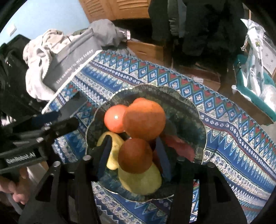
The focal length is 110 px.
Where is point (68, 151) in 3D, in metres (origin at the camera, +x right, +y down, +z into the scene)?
(-0.177, 0.108, 0.236)

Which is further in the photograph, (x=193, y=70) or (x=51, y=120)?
(x=193, y=70)

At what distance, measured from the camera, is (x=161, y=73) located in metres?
0.28

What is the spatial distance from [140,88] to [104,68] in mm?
206

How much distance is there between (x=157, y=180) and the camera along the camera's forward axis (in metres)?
0.13

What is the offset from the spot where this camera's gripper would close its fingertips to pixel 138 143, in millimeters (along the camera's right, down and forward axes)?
(4, 0, -10)

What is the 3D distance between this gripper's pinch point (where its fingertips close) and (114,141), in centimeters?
7.3

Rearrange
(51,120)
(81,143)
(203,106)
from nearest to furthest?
1. (51,120)
2. (203,106)
3. (81,143)

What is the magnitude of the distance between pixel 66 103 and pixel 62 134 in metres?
0.28

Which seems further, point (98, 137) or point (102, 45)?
point (102, 45)

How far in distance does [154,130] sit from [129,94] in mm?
144

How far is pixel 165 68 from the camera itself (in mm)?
283

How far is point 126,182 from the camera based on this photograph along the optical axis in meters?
0.13

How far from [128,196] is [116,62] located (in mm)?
394

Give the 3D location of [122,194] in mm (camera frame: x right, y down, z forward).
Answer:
(-20, 143, 142)

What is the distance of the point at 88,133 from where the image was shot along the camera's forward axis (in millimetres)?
219

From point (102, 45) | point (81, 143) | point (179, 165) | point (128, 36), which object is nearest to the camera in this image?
point (179, 165)

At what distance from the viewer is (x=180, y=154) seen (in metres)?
0.14

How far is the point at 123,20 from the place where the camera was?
1.927 feet

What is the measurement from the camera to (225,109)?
18.8 cm

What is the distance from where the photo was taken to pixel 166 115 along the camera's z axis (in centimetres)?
23.7

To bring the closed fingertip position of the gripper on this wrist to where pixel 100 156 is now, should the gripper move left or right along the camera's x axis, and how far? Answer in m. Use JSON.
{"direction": "left", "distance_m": 0.028}

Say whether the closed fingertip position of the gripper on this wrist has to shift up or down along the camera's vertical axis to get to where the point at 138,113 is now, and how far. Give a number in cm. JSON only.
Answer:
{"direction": "up", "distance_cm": 3.4}

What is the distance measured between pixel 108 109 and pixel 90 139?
78mm

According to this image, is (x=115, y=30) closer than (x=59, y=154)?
No

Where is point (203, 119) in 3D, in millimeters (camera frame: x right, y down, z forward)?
(164, 18, 208)

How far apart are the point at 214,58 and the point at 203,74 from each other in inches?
5.23
